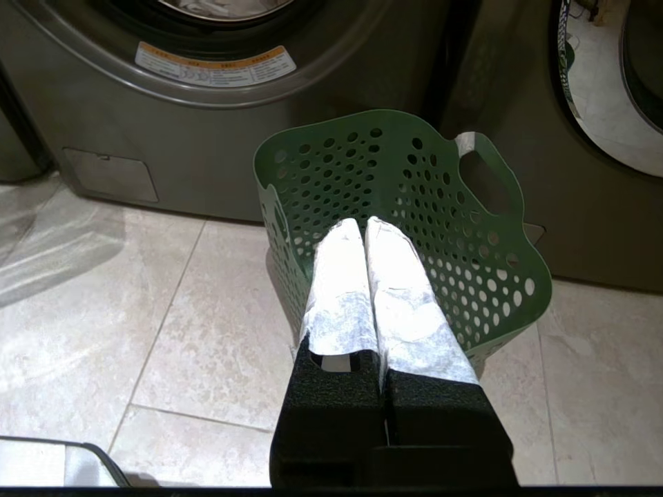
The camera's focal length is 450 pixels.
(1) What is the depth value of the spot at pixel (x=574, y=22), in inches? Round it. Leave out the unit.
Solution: 20
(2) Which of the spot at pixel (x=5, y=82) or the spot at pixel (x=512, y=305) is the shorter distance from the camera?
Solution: spot at pixel (x=512, y=305)
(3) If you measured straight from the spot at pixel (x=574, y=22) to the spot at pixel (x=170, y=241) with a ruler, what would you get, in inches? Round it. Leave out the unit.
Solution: 30
